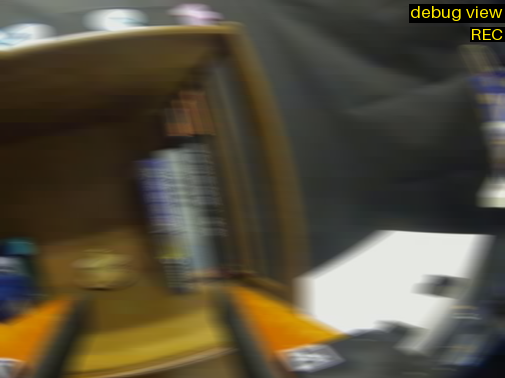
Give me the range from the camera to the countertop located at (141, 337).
29.6 cm.

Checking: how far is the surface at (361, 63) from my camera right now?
109.2 cm.

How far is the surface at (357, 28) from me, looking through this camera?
102.2 cm.

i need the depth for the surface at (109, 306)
39.0 cm.

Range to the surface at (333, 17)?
109.4 cm.

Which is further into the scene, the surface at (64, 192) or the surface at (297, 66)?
The surface at (297, 66).

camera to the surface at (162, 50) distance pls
29.7 cm.

